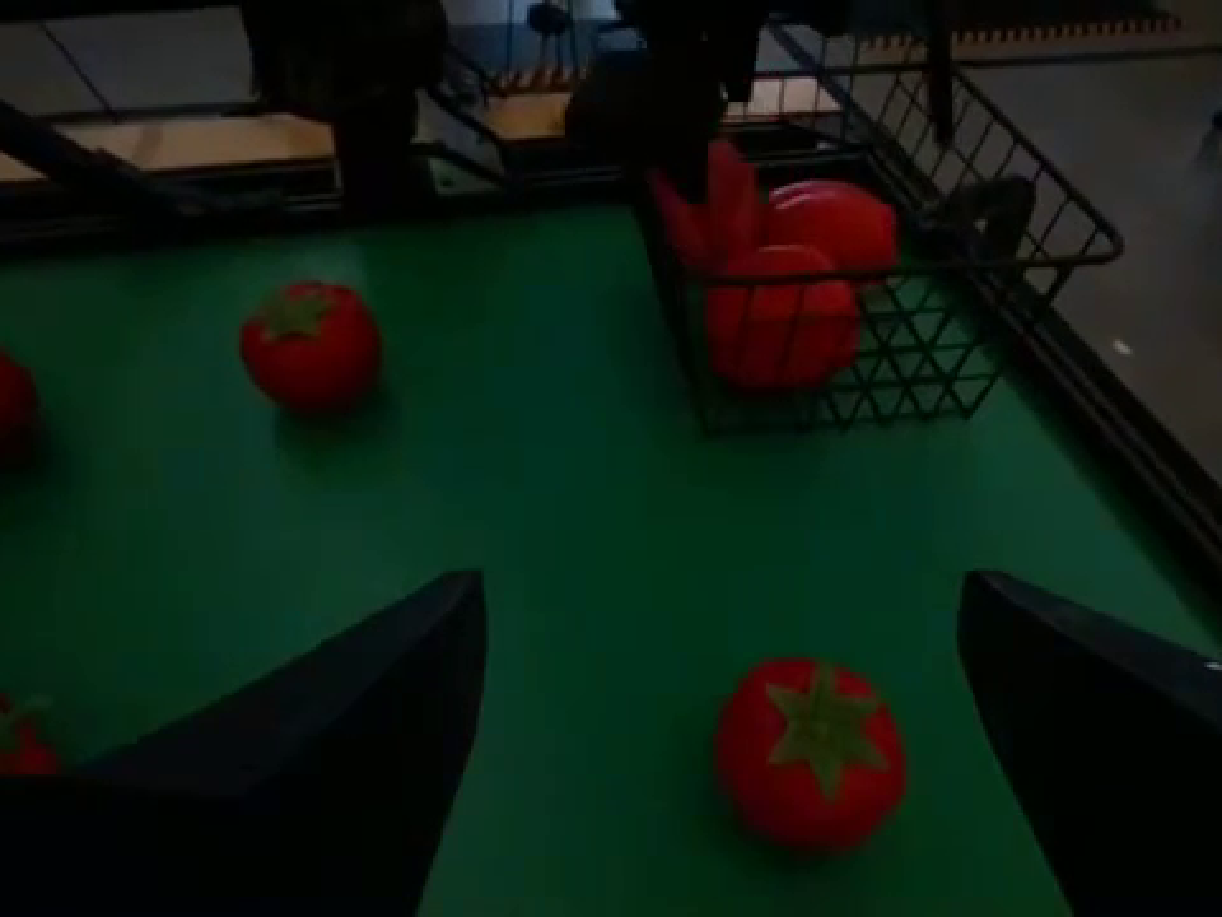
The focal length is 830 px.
To pick up the round red tomato at pixel (808, 742), how wide is it across (meters)? No need to be exact.
0.06 metres
Calculate the distance from the round red tomato at pixel (808, 742) to the basket at pixel (892, 360). (Unit: meters) No need to be exact.
0.29 metres
Tell which is farther away: the round red tomato at pixel (808, 742) or the basket at pixel (892, 360).
The basket
